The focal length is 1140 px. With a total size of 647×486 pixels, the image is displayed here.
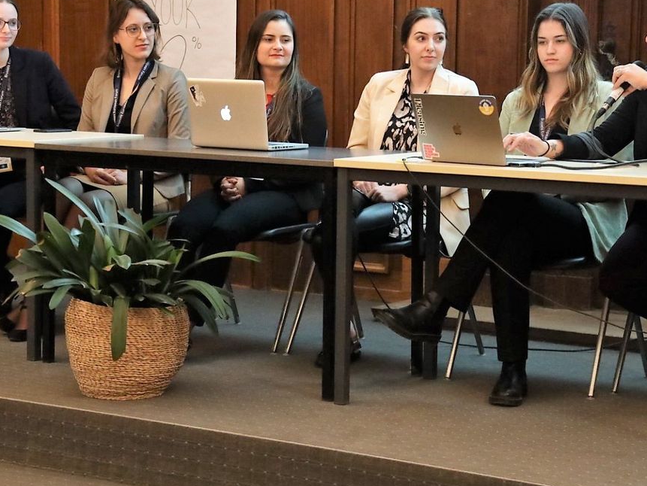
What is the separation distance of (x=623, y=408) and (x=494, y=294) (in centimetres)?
51

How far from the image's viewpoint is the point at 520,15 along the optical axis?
462 cm

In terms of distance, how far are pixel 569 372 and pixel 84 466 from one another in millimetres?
1627

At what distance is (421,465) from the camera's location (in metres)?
2.85

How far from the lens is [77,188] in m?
4.42

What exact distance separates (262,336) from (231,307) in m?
0.39

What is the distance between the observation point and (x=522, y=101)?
3.92 m

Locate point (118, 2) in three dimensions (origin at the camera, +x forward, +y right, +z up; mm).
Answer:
(4598, -828, 969)

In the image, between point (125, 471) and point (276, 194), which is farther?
point (276, 194)

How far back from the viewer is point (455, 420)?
10.7 ft

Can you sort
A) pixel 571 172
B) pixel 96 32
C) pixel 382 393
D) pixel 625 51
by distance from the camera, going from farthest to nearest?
1. pixel 96 32
2. pixel 625 51
3. pixel 382 393
4. pixel 571 172

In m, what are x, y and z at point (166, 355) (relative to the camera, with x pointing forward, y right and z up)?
(3.48, -0.48, -0.34)

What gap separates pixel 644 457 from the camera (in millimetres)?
2942

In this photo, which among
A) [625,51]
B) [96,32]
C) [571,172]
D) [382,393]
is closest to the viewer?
[571,172]

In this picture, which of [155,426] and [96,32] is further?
[96,32]

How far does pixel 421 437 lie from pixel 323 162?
0.84 meters

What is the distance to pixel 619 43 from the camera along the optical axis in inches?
180

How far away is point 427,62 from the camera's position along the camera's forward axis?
412 centimetres

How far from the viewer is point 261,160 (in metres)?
3.43

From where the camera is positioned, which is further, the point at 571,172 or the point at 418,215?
the point at 418,215

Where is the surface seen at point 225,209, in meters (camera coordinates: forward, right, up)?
(4.13, -0.35, 0.12)

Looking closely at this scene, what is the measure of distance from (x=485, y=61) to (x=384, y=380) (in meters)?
1.62

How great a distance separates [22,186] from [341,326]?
5.68 ft
